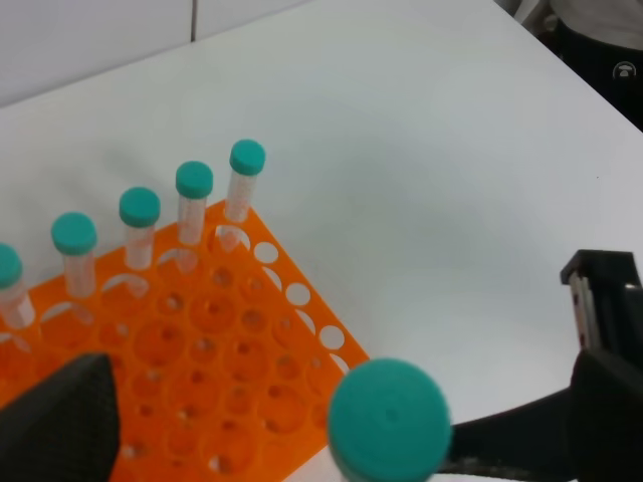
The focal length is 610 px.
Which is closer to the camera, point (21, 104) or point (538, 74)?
point (21, 104)

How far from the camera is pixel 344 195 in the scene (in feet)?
1.483

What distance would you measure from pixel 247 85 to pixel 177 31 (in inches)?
2.61

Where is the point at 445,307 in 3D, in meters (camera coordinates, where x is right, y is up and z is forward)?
(0.081, -0.044, 0.415)

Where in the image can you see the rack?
(200, 342)

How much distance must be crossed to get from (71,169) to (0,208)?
0.051 m

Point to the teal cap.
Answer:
(387, 418)

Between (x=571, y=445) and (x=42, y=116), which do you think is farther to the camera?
(x=42, y=116)

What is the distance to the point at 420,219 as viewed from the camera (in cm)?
45.5

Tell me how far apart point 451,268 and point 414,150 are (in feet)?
0.369

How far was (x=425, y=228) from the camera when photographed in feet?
1.480

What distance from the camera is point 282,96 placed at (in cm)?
49.6

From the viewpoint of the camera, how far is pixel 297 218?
43.0 centimetres

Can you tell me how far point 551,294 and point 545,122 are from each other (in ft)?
0.613

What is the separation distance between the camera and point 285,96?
497 mm

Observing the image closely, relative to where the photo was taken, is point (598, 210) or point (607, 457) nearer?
point (607, 457)

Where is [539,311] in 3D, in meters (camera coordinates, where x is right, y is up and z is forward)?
(0.149, -0.048, 0.430)

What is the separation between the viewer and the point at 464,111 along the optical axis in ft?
1.756

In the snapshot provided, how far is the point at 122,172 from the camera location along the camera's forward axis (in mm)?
418
